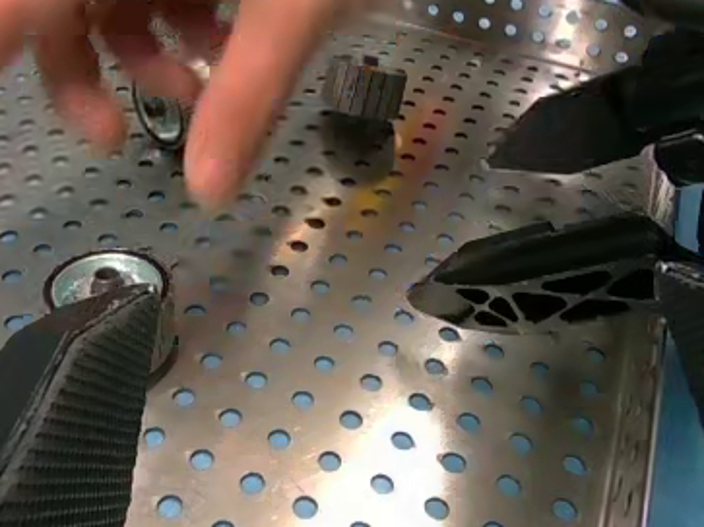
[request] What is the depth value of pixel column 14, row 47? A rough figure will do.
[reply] 20 cm
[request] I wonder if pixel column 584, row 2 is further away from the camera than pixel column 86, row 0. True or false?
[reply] True
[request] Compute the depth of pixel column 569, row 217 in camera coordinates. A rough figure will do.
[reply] 29 cm
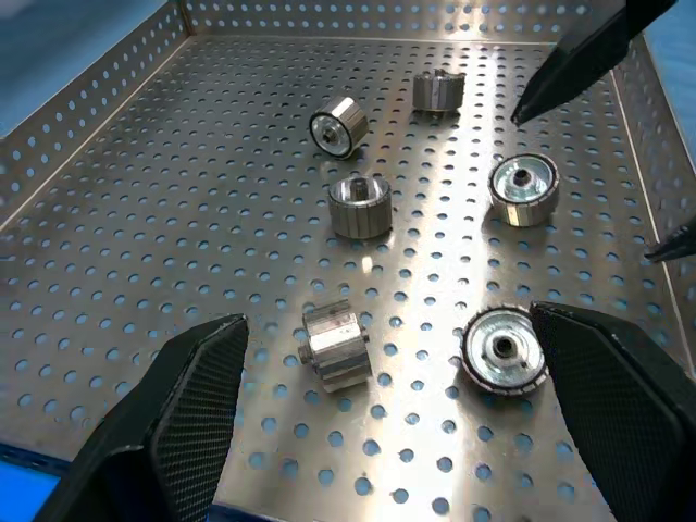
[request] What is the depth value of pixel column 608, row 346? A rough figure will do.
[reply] 7 cm
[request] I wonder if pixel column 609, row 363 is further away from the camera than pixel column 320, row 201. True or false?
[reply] False
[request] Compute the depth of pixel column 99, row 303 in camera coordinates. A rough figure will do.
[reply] 24 cm
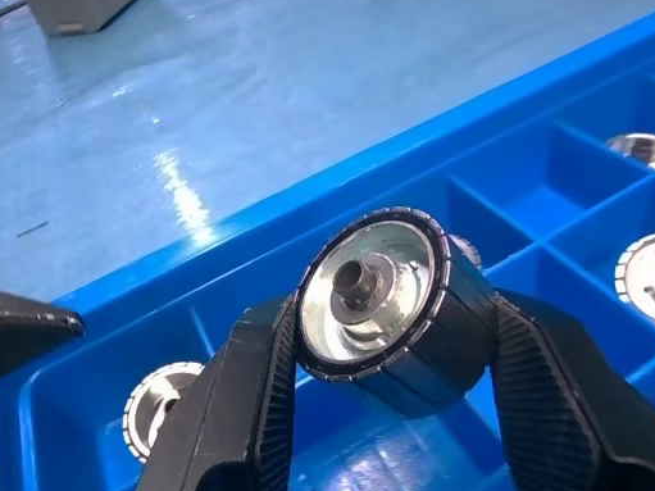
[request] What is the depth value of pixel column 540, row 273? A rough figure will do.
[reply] 17 cm
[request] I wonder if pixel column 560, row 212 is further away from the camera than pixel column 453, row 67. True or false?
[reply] False
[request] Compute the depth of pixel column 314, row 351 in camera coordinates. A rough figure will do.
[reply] 9 cm
